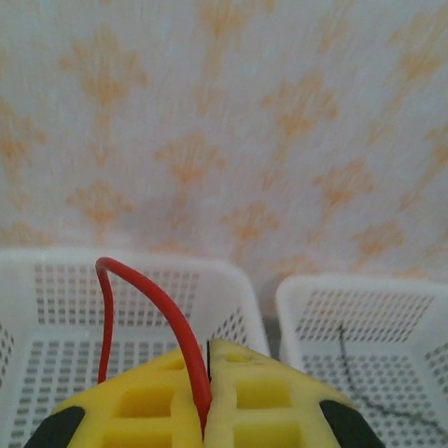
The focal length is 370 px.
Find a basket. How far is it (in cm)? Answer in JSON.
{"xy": [428, 354], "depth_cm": 46.2}
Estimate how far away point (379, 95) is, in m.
0.270
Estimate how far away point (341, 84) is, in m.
0.263
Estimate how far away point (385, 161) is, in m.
0.313
